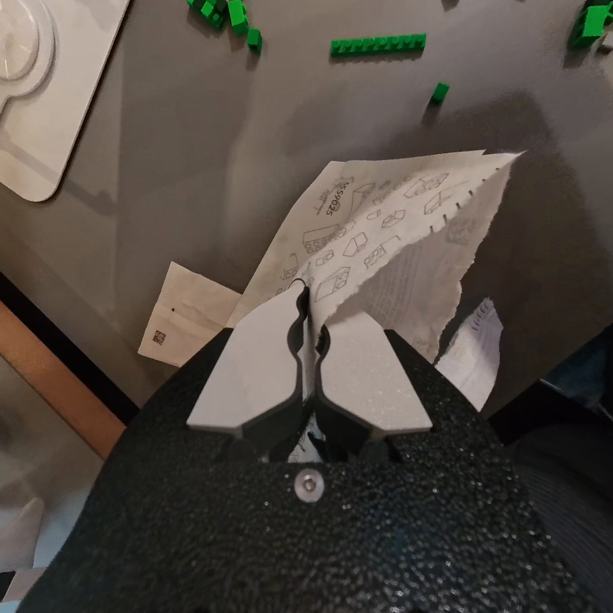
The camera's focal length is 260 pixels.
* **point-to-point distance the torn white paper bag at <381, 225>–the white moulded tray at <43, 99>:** 12.7 inches
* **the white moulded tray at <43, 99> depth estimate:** 8.9 inches
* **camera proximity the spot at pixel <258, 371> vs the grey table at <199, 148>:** the spot at pixel <258, 371>
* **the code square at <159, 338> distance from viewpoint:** 9.2 inches
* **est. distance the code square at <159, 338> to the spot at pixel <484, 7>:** 13.5 inches
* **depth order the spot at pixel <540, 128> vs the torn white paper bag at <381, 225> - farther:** the spot at pixel <540, 128>
